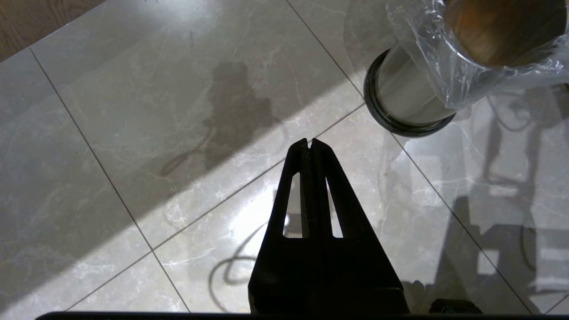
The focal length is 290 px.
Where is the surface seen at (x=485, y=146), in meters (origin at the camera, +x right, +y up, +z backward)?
(0.470, 0.047, -0.677)

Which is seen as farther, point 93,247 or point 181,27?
point 181,27

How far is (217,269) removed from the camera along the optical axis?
627 millimetres

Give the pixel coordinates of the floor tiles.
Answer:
[134,89]

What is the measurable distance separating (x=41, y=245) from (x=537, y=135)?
1177 mm

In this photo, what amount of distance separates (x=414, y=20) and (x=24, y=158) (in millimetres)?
866

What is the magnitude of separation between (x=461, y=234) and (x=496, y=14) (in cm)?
44.3

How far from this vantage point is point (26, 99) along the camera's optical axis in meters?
0.694

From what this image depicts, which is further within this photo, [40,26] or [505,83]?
[40,26]

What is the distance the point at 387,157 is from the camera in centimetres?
67.4

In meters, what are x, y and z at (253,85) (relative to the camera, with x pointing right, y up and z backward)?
(-0.079, 0.195, -0.704)

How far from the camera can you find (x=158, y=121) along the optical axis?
0.684 meters

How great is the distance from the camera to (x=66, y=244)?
641 millimetres

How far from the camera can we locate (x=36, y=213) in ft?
2.140

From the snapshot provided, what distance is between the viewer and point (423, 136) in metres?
0.683

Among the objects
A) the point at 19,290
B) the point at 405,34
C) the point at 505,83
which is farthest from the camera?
the point at 19,290

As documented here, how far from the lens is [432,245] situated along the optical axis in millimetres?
641

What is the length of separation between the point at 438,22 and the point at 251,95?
426 millimetres
